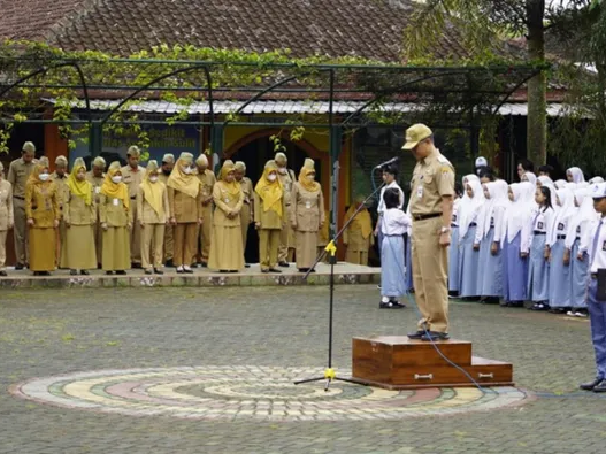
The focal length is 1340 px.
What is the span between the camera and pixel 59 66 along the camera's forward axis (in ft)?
75.5

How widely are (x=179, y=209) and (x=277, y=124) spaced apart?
2.40 m

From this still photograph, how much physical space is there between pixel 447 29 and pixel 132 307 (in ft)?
64.0

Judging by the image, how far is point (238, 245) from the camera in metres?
24.4

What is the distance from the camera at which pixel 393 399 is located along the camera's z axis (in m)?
10.5

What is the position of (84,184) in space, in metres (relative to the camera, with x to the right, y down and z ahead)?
(-3.79, -0.74, 23.15)

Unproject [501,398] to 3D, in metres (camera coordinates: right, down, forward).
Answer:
(1.57, 1.35, 10.60)

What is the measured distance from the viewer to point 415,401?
10.4 meters

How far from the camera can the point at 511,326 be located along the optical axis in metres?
17.2

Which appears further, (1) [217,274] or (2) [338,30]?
(2) [338,30]

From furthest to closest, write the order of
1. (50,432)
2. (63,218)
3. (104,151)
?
1. (104,151)
2. (63,218)
3. (50,432)

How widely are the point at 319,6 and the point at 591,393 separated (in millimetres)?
25502

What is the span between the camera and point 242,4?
34.3 meters

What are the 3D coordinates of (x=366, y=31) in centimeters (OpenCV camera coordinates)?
(162, -502, 3441)

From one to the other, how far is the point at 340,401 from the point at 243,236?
15.1m

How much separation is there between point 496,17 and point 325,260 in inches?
238

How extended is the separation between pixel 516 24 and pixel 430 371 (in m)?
17.2

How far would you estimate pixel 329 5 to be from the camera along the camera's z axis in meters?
35.5

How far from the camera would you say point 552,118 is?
102 feet

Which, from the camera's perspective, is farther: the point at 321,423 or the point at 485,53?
the point at 485,53

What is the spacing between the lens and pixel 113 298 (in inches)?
810

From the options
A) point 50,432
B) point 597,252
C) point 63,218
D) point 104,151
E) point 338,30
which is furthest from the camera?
point 338,30

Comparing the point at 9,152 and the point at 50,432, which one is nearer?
the point at 50,432
